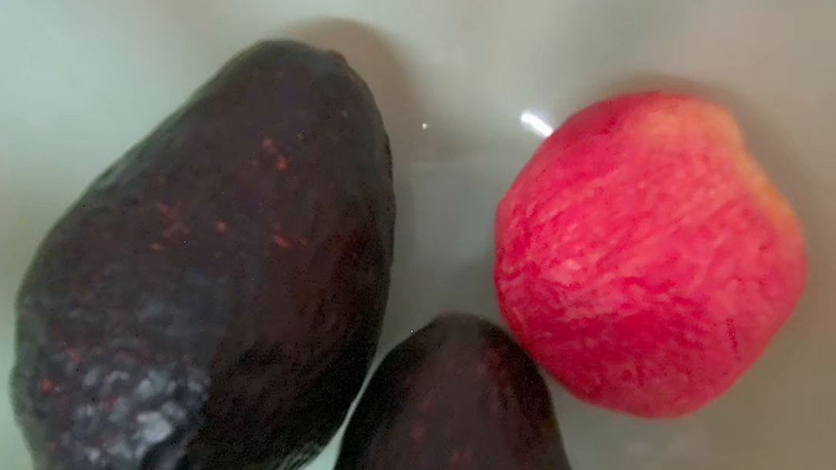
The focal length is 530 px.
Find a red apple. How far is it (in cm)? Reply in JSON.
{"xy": [648, 253], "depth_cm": 9.1}
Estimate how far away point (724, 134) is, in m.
0.10
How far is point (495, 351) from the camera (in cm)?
9.8
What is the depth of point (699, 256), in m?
0.09
